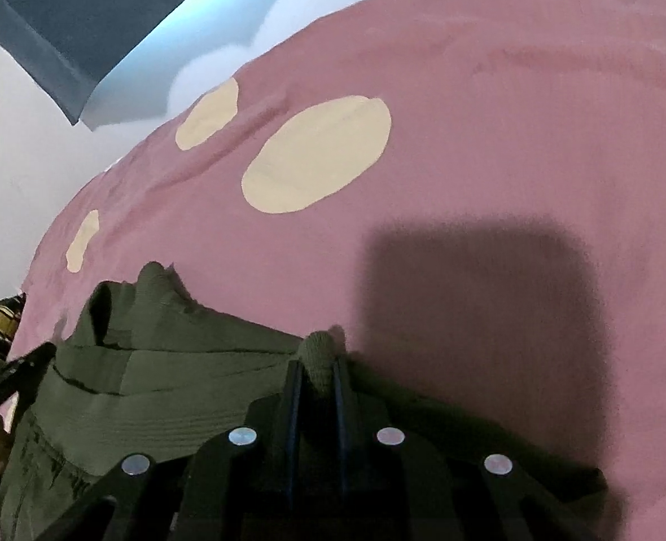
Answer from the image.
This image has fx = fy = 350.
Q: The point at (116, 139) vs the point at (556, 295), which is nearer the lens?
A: When the point at (116, 139) and the point at (556, 295) are compared by distance to the camera, the closer is the point at (556, 295).
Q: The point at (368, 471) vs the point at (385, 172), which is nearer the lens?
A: When the point at (368, 471) and the point at (385, 172) are compared by distance to the camera, the closer is the point at (368, 471).
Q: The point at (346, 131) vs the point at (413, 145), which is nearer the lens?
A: When the point at (346, 131) and the point at (413, 145) are compared by distance to the camera, the closer is the point at (413, 145).
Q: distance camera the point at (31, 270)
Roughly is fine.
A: The estimated depth of the point at (31, 270) from the camera is 67 cm.
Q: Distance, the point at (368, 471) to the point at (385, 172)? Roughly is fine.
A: The vector from the point at (368, 471) to the point at (385, 172) has a length of 14 cm.
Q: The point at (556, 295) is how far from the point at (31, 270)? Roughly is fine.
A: The straight-line distance between the point at (31, 270) and the point at (556, 295) is 105 cm.
